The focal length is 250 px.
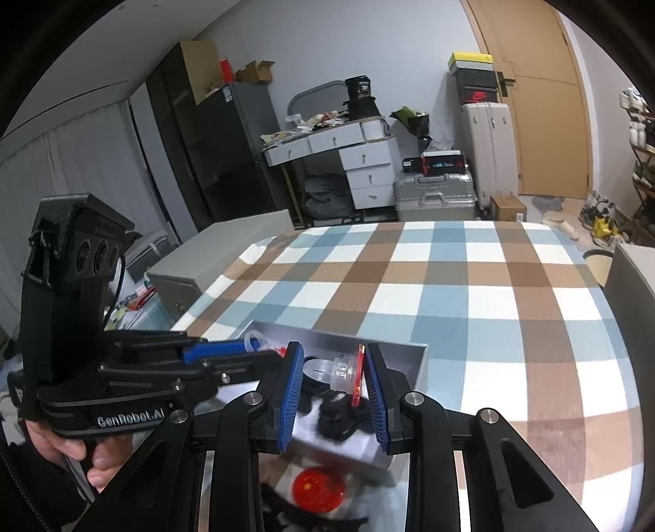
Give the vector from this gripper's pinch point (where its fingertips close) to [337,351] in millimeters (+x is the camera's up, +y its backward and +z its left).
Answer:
(-24, -94, -1)

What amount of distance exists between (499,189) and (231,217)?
2.296 meters

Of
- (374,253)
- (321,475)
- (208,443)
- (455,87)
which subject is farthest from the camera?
(455,87)

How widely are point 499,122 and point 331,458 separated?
5.365 ft

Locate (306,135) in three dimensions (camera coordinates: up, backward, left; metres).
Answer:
(1.050, -1.552, 0.202)

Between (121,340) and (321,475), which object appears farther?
(321,475)

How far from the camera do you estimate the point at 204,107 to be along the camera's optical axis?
1.587 meters

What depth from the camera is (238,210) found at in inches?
86.09

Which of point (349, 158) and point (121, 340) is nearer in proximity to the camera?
point (121, 340)

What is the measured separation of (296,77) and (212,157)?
1.044m

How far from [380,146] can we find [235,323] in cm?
149.1

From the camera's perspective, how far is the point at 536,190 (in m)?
1.468

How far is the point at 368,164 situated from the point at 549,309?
155.3 centimetres

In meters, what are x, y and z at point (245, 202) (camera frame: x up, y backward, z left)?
(0.734, -2.074, 0.793)

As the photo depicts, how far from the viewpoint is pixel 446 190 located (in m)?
1.216

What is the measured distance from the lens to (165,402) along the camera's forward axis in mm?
80

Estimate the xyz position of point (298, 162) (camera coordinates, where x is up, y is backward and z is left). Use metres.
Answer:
(1.101, -2.079, 0.329)

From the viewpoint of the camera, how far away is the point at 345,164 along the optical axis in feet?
5.188

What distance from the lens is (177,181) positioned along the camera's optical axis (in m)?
2.302

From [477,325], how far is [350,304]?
6.63 inches

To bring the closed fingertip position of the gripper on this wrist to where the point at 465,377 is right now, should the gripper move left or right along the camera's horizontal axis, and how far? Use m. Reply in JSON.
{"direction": "right", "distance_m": 0.121}

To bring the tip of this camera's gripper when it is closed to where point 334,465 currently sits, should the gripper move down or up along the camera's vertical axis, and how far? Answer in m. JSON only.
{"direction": "down", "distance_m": 0.096}

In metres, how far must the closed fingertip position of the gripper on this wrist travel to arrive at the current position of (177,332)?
0.123

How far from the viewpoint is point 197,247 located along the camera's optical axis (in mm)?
680

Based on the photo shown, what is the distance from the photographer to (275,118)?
1.912m

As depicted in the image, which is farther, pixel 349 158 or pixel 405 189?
pixel 349 158

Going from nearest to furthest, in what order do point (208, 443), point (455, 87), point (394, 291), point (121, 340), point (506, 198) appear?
point (208, 443) → point (121, 340) → point (394, 291) → point (506, 198) → point (455, 87)
